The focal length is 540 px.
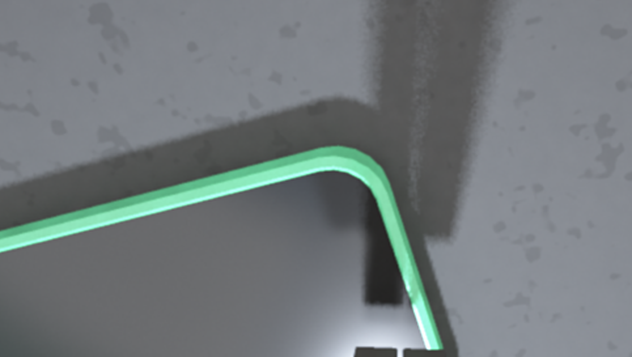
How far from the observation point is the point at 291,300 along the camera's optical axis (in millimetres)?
114

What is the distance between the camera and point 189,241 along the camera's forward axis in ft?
0.367

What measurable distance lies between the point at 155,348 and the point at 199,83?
0.060 metres

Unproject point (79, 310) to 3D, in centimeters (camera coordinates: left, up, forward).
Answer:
(4.9, -2.8, 12.4)

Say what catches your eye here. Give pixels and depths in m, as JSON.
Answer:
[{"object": "phone", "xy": [139, 326], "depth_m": 0.124}]

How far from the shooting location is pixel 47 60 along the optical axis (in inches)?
4.31

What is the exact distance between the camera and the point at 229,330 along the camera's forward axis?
120mm

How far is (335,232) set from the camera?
105 mm

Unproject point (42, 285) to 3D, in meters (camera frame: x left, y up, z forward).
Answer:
(0.055, -0.022, 0.123)

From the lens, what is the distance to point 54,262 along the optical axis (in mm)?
120

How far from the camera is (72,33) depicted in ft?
0.348

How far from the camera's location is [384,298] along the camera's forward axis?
0.110 m
